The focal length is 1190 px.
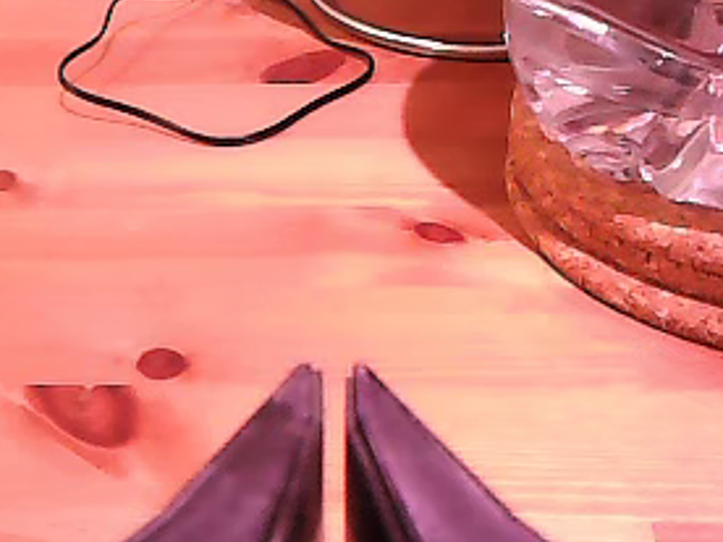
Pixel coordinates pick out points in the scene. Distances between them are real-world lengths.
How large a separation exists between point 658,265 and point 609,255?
17 mm

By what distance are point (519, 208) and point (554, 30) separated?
72 millimetres

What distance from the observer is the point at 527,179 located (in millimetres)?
415

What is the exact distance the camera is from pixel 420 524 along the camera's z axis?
9.6 cm

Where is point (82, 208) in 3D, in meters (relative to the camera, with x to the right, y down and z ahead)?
(-0.102, -0.023, 0.432)

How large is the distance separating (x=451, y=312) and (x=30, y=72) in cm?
24.6

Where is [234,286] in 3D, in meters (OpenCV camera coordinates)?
(-0.042, 0.005, 0.393)

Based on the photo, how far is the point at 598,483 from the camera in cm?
32.5

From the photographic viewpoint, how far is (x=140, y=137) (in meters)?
0.471

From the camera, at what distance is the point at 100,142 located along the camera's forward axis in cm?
47.0

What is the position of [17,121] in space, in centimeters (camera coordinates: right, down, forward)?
(-14.2, -6.2, 48.4)

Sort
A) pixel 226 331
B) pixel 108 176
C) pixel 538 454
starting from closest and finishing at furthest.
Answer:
pixel 538 454 → pixel 226 331 → pixel 108 176

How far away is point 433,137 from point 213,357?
0.488 feet

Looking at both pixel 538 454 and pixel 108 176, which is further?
pixel 108 176

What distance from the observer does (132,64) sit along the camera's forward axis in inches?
20.72

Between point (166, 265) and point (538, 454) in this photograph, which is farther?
point (166, 265)

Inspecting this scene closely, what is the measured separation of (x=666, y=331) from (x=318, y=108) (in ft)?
0.597

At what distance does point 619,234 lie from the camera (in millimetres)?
377

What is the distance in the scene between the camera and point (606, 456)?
33.3 centimetres

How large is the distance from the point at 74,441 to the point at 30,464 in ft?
0.045

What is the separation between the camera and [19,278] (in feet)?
1.307

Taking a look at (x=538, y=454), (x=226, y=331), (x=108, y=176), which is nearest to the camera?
(x=538, y=454)
